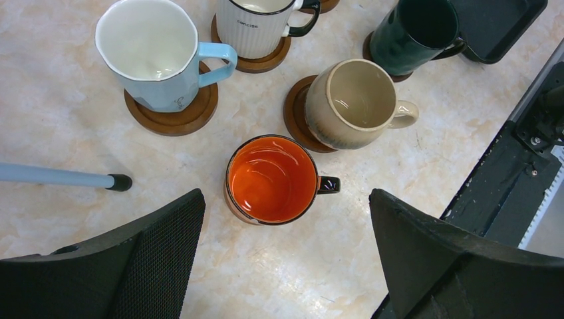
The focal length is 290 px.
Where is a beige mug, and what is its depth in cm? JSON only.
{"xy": [355, 107], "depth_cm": 37.5}
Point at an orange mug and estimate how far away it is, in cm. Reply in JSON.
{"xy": [275, 183], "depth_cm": 35.3}
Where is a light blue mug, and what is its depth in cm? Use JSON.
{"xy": [151, 50], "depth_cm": 31.2}
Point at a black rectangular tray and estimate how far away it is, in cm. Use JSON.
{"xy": [496, 20], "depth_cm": 51.0}
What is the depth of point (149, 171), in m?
0.34
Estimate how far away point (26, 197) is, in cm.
30.5
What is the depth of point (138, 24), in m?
0.27
